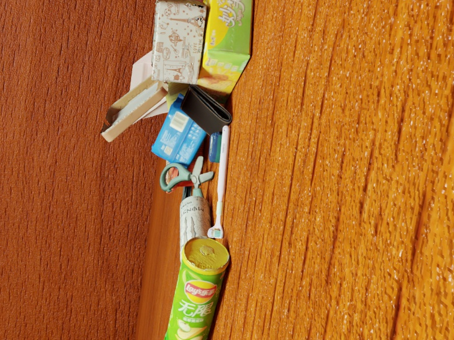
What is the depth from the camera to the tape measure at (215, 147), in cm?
94.3
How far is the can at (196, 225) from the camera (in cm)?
96.1
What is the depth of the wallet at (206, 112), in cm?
95.8
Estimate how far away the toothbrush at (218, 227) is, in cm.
88.4
